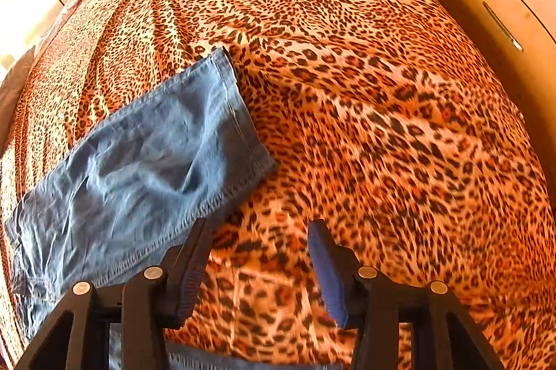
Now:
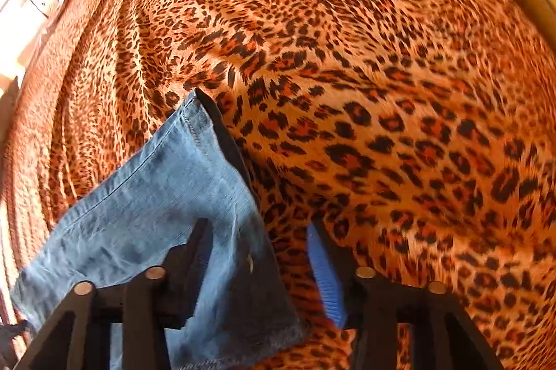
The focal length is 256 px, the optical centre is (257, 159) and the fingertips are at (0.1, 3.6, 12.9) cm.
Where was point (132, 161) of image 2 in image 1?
[166, 83]
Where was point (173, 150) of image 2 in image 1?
[201, 77]
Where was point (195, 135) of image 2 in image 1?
[219, 68]
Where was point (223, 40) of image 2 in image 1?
[235, 20]
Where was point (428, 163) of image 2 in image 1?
[349, 77]
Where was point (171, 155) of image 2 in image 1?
[199, 80]
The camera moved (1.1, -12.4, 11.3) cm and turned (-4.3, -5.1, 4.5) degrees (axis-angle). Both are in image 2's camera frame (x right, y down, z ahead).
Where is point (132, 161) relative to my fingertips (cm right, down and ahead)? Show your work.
In image 1: (166, 83)
Lens distortion: too large to triangulate
Estimated depth ≈ 20.2 cm
Right of the camera ≈ -10.9 cm
Down from the camera ≈ 0.2 cm
From the fingertips = (right, down, depth) − fingertips = (-10.9, 0.2, 20.2) − (0.1, 3.6, 12.9) = (-11.0, -3.4, 7.3) cm
Between the fingers? no
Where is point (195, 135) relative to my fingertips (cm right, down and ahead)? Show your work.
In image 1: (219, 68)
Lens distortion: too large to triangulate
Estimated depth ≈ 17.9 cm
Right of the camera ≈ -4.5 cm
Down from the camera ≈ -1.7 cm
From the fingertips = (right, down, depth) − fingertips = (-4.5, -1.7, 17.9) − (0.1, 3.6, 12.9) = (-4.6, -5.3, 5.0) cm
Between the fingers? no
